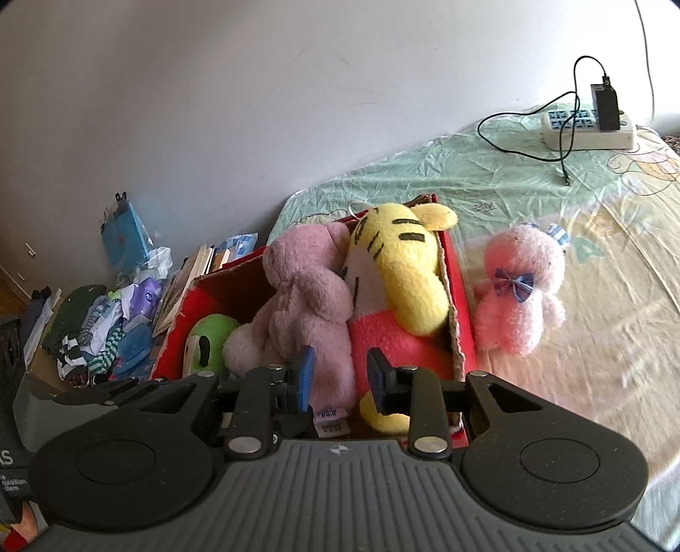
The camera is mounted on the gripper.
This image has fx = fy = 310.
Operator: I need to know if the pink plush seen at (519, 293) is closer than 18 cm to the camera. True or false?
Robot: false
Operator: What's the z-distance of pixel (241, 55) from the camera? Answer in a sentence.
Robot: Pixel (241, 55) appears at a camera distance of 48.4 cm.
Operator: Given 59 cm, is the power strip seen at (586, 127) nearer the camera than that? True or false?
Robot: true
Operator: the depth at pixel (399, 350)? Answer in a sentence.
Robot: In camera coordinates, pixel (399, 350) has a depth of 17.3 cm.
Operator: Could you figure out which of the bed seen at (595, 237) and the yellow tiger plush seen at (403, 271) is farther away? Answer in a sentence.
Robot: Between the bed seen at (595, 237) and the yellow tiger plush seen at (403, 271), the more distant from the lens is the bed.
